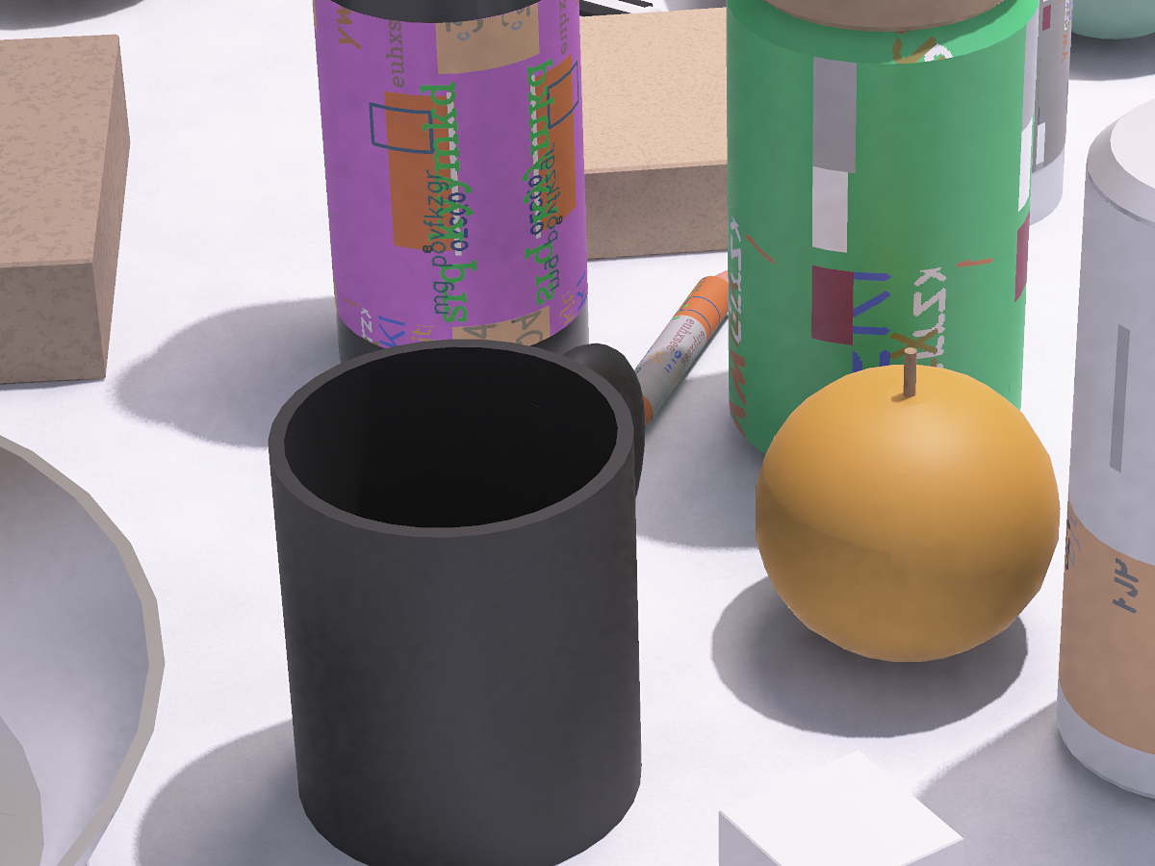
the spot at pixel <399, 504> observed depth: 722 millimeters
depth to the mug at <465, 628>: 661 millimeters
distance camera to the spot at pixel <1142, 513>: 670 millimeters
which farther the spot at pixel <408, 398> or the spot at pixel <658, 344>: The spot at pixel <658, 344>
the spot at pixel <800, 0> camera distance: 742 millimeters
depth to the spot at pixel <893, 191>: 756 millimeters
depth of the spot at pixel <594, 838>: 701 millimeters
